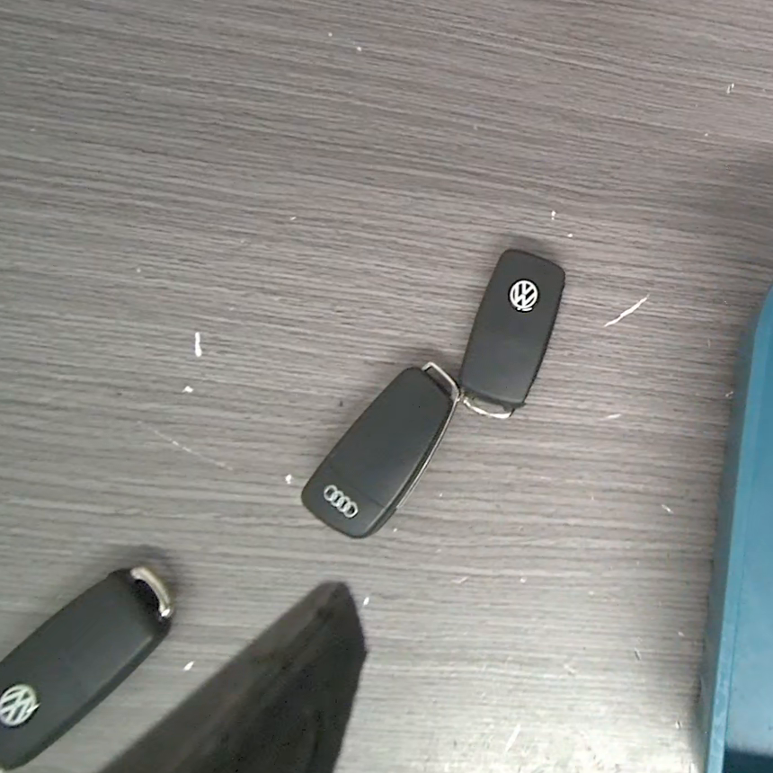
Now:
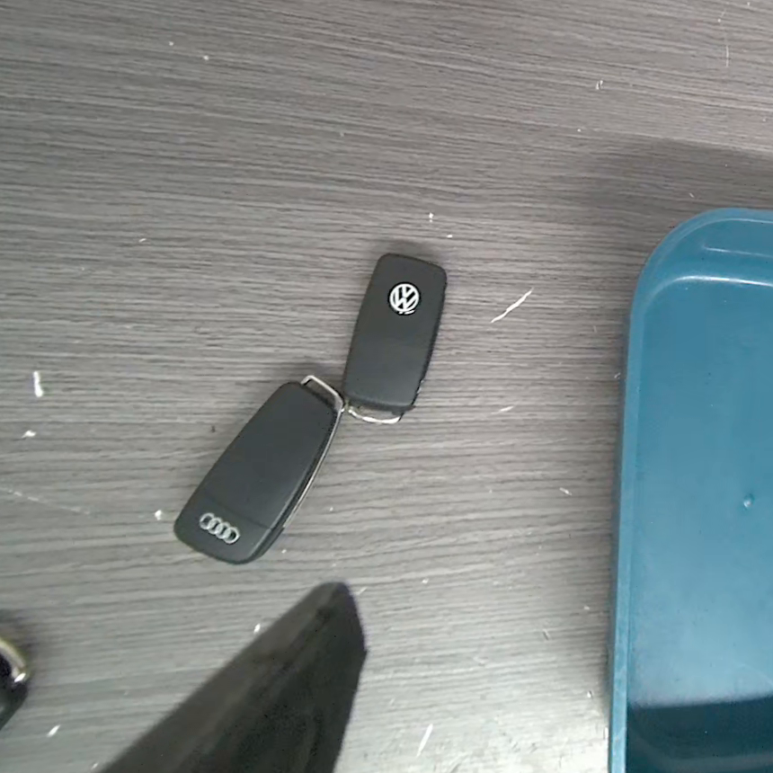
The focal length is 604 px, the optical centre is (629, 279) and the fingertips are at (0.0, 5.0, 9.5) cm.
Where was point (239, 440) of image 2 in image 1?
[363, 418]
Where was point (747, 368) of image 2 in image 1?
out of view
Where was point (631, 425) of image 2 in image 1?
[747, 449]
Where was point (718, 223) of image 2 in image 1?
out of view
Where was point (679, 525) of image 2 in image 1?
out of view
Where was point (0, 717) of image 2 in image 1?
[147, 646]
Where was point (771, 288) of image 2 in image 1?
out of view
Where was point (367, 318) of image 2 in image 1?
[486, 311]
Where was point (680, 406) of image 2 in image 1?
out of view
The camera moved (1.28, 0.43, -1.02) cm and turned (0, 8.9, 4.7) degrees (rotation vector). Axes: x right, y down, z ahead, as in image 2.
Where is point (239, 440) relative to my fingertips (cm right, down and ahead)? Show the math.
Match in image 1: (363, 418)
Lens distortion: small
Corrected for the turn = (363, 418) rotated by (0, -8.9, -4.7) degrees = (256, 457)
Disparity in x = 256 − 239 = 17 px
Pixels from centre = 256 − 629 = -373 px
Depth = (focal length × move right − pixels from centre × move ahead) / disparity = (604 × 1.28 − (-373) × (-1.02)) / 17 = (773.12 − 380.46) / 17 = 392.66 / 17 = 23.1 cm
Right of the camera ≈ -15.0 cm
Down from the camera ≈ 5.8 cm
From the fingertips = (right, down, depth) − fingertips = (-15.0, 5.8, 23.1) − (0.0, 5.0, 9.5) = (-15.0, 0.8, 13.6) cm
Between the fingers? no
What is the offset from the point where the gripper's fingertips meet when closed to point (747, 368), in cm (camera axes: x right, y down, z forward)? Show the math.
Match in image 1: out of view, so can't triangulate
Estimated depth ≈ 31.8 cm
Right of the camera ≈ 6.2 cm
Down from the camera ≈ 4.4 cm
From the fingertips = (right, down, depth) − fingertips = (6.2, 4.4, 31.8) − (0.0, 5.0, 9.5) = (6.2, -0.6, 22.3) cm
Between the fingers? no
